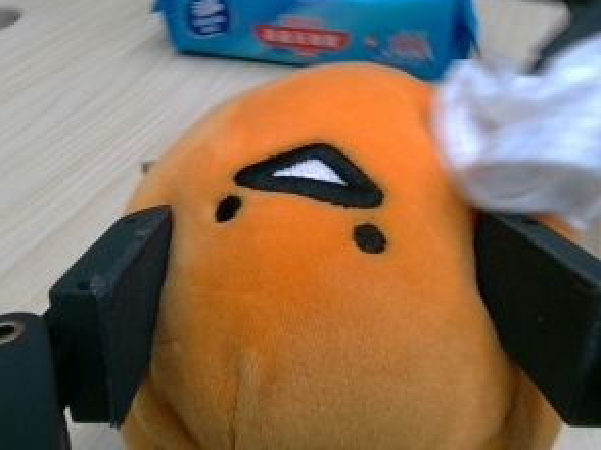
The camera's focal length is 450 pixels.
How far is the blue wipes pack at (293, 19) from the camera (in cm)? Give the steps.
True size ≈ 19.7 cm
Edges: (166, 19), (475, 19)
Apparent size = 475 − 166 = 309 px
Distance from the camera = focal length × true size / apparent size = 450 × 19.7 / 309 = 28.7 cm
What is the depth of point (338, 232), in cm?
7.8
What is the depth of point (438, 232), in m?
0.081
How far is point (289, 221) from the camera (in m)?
0.079
